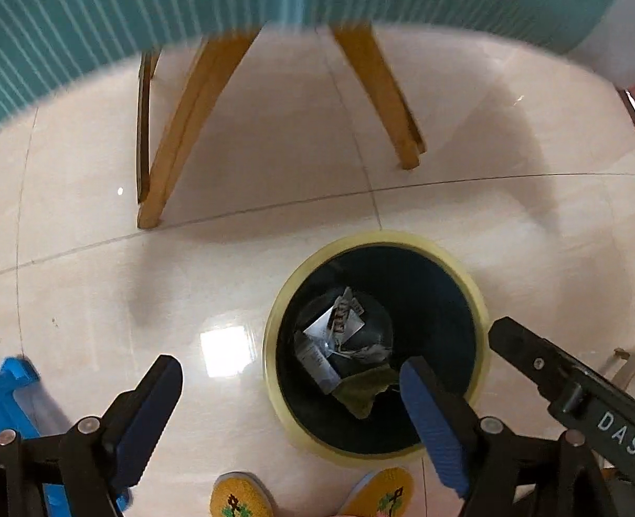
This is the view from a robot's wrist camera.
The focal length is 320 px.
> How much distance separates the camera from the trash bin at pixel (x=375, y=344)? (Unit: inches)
Around 19.5 inches.
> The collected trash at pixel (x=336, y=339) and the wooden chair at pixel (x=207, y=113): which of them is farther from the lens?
The collected trash.
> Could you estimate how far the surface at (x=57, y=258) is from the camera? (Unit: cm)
Around 49.3 centimeters.
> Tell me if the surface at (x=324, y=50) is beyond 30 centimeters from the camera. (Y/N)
Y.
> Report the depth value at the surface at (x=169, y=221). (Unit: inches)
Around 21.2 inches.
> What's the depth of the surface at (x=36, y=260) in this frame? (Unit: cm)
Around 48.5 centimeters.
